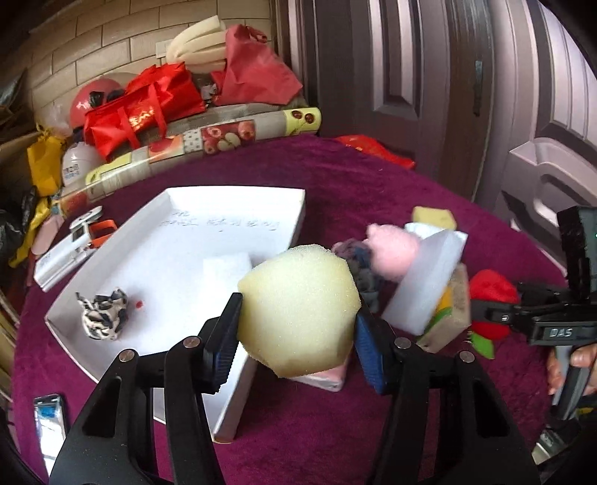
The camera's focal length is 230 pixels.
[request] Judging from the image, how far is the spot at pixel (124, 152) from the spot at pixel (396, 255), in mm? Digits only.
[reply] 745
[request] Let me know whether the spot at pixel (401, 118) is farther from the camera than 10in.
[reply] yes
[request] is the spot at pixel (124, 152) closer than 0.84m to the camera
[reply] yes
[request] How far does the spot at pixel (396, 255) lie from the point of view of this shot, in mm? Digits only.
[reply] 214
